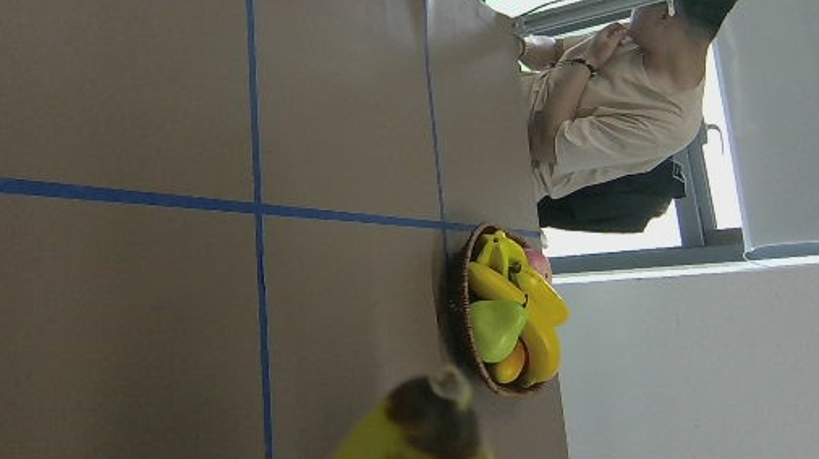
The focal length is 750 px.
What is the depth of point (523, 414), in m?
1.120
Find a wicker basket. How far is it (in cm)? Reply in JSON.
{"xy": [458, 296], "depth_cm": 96.1}
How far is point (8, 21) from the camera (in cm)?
51.1
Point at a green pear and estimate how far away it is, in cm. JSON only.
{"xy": [497, 320], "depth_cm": 94.1}
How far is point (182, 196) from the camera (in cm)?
61.8
